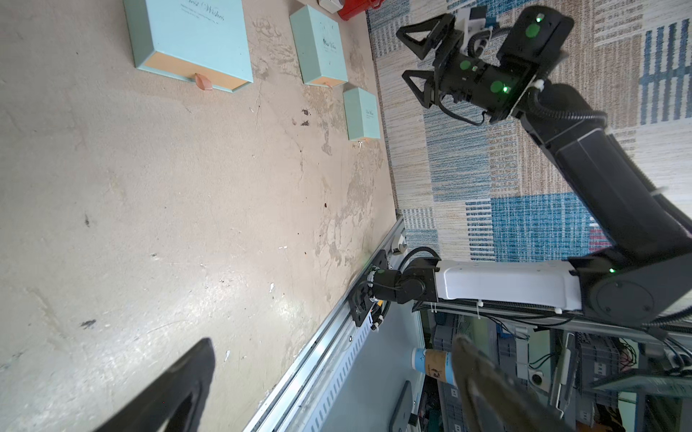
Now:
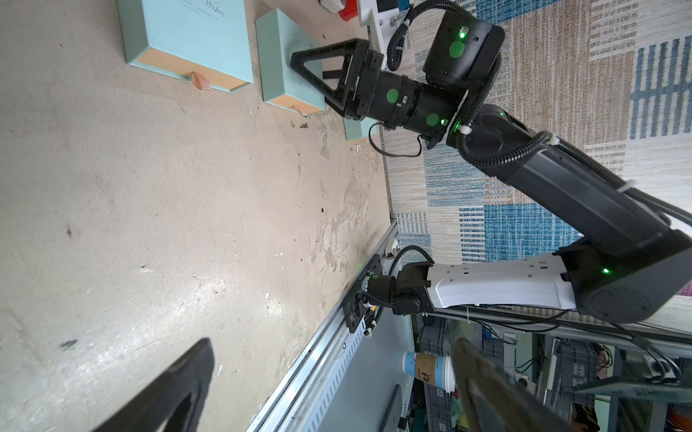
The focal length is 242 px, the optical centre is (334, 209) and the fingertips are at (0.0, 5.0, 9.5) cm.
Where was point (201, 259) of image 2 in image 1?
[207, 249]
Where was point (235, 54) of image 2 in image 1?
[234, 55]
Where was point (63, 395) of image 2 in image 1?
[85, 369]
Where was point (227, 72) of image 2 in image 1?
[228, 72]
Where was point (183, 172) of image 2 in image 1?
[189, 168]
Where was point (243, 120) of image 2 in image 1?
[245, 118]
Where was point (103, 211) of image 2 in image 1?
[116, 203]
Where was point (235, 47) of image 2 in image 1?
[235, 49]
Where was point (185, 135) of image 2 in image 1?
[190, 133]
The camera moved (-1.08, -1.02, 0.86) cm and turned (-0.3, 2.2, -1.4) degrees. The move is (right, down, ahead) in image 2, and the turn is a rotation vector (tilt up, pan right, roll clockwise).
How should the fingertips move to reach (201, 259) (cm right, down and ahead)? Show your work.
Match in image 1: (207, 249)
Lens distortion: small, but non-square pixels can throw off triangulation
Estimated depth: about 21.7 cm
Right of the camera: about -11.9 cm
Down from the camera: about 4.2 cm
From the fingertips = (right, down, depth) - fingertips = (-11.9, 4.2, 21.7) - (0.0, 5.0, 9.5) = (-11.9, -0.8, 12.2) cm
Would closing now pinch that exact spot? no
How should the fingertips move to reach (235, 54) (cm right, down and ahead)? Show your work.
Match in image 1: (234, 55)
Lens distortion: small
Corrected for the turn = (234, 55) rotated by (0.3, -2.2, 1.4) degrees = (226, 48)
Disparity in x = 226 - 235 = -9 px, too small to triangulate
Estimated depth: about 20.8 cm
Right of the camera: about -8.5 cm
Down from the camera: about -12.5 cm
From the fingertips = (right, down, depth) - fingertips = (-8.5, -12.5, 20.8) - (0.0, 5.0, 9.5) = (-8.5, -17.5, 11.3) cm
Would closing now pinch that exact spot? no
